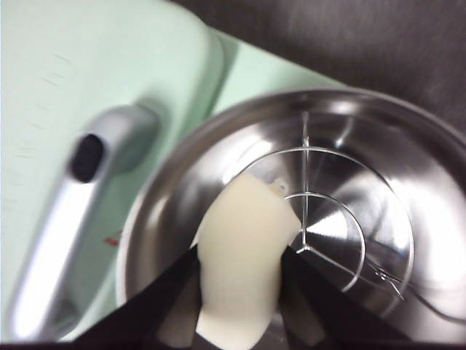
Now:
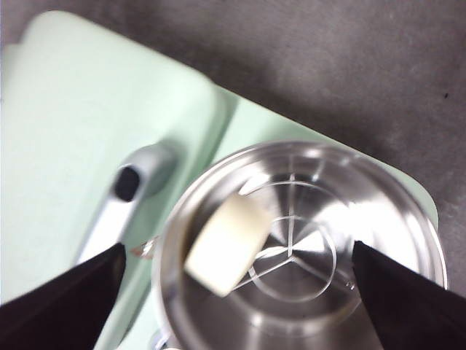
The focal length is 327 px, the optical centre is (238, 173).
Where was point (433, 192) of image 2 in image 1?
out of view
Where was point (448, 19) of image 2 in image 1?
out of view
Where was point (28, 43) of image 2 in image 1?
out of view
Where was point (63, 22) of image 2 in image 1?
out of view
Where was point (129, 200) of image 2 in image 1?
[90, 180]
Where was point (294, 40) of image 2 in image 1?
out of view
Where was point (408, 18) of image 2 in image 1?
out of view
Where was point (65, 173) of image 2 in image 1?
[22, 147]
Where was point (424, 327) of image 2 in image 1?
on the gripper
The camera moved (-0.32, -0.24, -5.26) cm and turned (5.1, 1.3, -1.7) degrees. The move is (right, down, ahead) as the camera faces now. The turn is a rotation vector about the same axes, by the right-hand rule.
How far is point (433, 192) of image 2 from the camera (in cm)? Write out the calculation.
Match in image 1: out of view, so can't triangulate
Depth: about 29.5 cm
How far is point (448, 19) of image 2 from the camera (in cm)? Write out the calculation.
Match in image 1: out of view, so can't triangulate
Depth: about 29.0 cm
